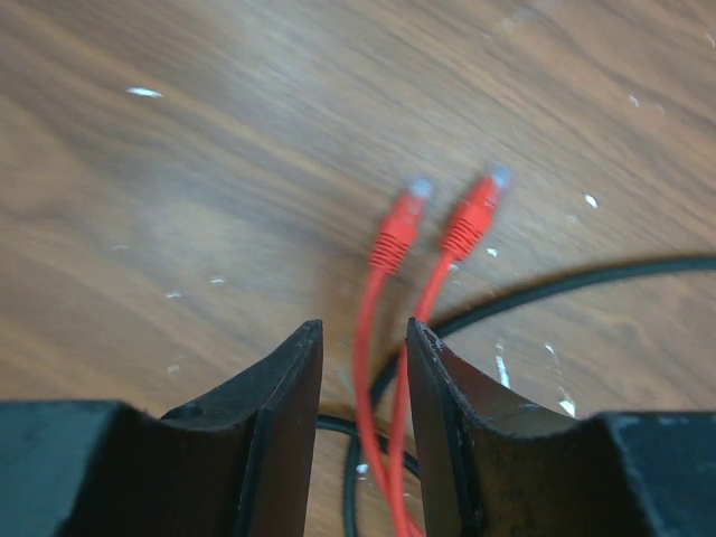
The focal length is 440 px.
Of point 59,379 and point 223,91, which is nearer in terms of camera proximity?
point 223,91

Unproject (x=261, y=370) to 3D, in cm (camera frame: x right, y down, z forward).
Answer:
(-2.4, 2.1, 9.9)

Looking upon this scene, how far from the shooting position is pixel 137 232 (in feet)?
0.64

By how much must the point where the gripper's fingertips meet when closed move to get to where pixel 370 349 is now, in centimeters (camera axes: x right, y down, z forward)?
(0.3, 1.7, 5.6)

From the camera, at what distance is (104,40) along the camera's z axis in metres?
0.18

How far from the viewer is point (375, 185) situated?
19.2cm

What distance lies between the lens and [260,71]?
0.18 metres

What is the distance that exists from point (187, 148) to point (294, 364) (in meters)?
0.13

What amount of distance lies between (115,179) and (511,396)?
0.610 feet

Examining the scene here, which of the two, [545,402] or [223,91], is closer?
[223,91]

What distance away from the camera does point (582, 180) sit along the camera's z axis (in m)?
0.19

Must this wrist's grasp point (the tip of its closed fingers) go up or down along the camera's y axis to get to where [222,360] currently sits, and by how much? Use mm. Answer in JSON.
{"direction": "down", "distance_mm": 22}

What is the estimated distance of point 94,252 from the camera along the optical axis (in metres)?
0.20

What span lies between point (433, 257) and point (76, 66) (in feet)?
0.57

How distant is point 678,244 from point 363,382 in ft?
0.51

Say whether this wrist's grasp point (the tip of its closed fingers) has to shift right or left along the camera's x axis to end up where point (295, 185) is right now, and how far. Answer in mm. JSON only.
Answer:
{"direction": "left", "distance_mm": 30}

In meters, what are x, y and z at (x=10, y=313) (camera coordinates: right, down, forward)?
(-0.167, 0.018, 0.204)

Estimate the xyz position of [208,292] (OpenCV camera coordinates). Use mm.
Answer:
(-72, 8, 201)

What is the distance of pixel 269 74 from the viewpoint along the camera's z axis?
18.3 cm

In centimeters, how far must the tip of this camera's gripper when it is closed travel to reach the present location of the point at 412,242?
5.9

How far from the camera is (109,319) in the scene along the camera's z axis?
204mm

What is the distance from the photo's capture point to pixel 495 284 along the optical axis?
199 millimetres

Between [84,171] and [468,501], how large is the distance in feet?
0.67

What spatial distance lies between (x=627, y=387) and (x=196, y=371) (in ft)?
0.67
